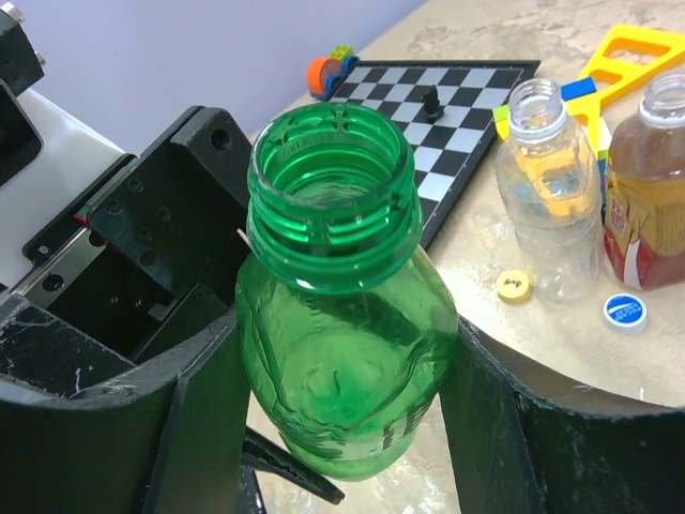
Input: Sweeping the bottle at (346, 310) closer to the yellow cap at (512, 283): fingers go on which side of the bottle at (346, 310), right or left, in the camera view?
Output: left
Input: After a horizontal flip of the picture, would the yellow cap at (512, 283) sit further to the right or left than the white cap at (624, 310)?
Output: right
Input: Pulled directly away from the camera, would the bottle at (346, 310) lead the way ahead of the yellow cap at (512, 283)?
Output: no
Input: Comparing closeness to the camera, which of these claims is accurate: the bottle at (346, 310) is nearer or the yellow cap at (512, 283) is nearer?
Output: the bottle is nearer
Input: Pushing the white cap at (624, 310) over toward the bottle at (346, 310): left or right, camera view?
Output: left
